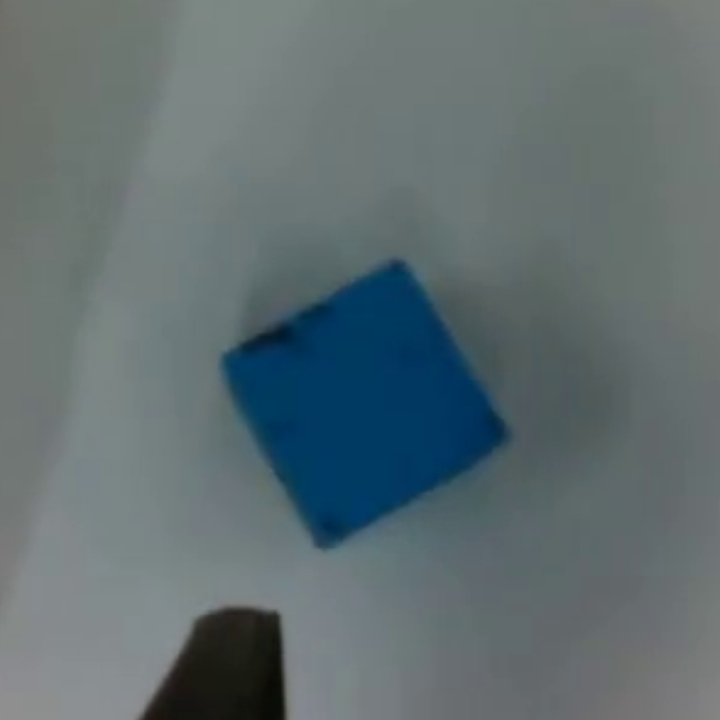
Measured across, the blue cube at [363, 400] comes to 0.050 m.
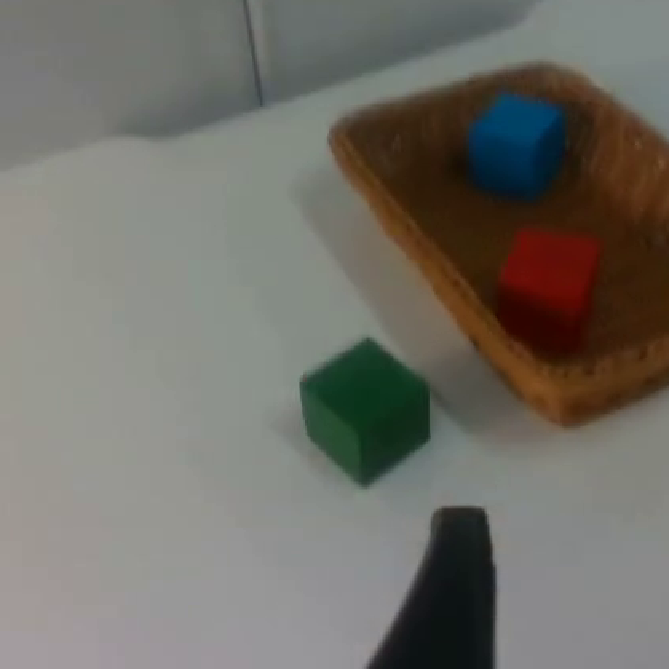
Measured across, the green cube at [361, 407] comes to 0.068 m.
